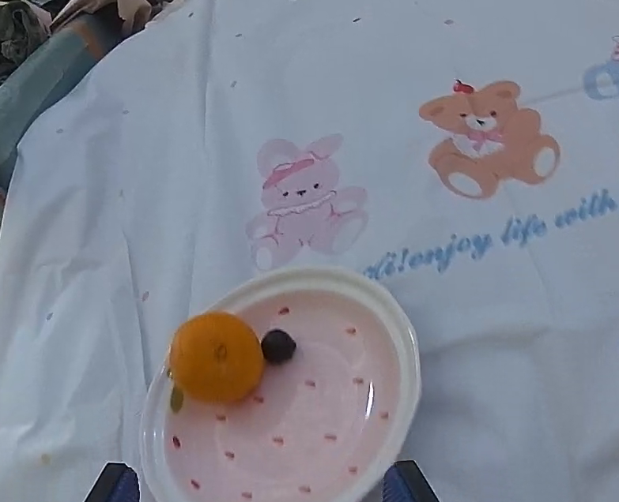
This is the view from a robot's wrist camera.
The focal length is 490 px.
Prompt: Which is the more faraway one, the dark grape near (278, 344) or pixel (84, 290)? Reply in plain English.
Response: Pixel (84, 290), I'd say.

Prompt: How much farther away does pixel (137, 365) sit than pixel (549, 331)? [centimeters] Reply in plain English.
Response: I'd say 11.8 cm.

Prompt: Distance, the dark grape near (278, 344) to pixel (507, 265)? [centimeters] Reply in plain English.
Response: I get 16.1 cm.

